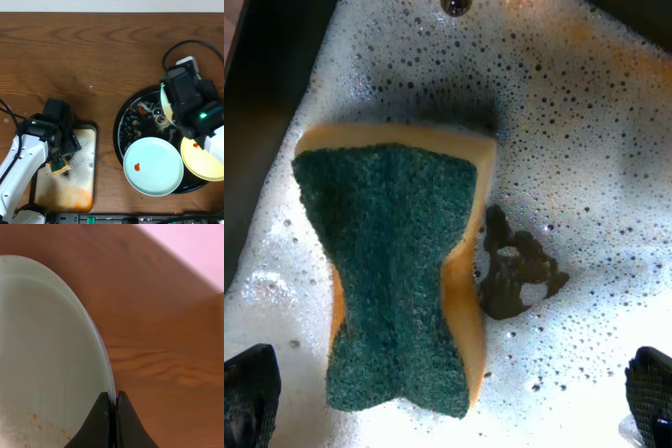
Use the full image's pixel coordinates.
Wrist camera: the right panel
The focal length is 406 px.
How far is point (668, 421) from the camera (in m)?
0.079
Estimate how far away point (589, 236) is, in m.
0.139
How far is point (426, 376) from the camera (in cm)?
12.4
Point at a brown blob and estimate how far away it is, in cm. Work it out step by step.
Pixel: (515, 276)
Edges: (479, 288), (535, 239)
Span in the image = √((535 − 479)² + (288 − 239)²) = 74 px
Actual span ≈ 2.7 cm
Depth = focal length × actual span ÷ span in the image = 406 × 2.7 ÷ 74 = 14.8 cm
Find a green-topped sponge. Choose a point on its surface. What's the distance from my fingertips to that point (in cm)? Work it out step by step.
Where the fingertips would meet: at (449, 368), depth ≈ 9.5 cm
Green-topped sponge: at (395, 280), depth ≈ 11.4 cm
Ahead = object depth − fingertip depth = 11.4 − 9.5 = 1.9 cm
Right of the fingertips ≈ -1.5 cm
Down from the fingertips ≈ -1.8 cm
Total distance = √(ahead² + right² + down²) = √(1.9² + (-1.5)² + (-1.8)²) = 3.0 cm
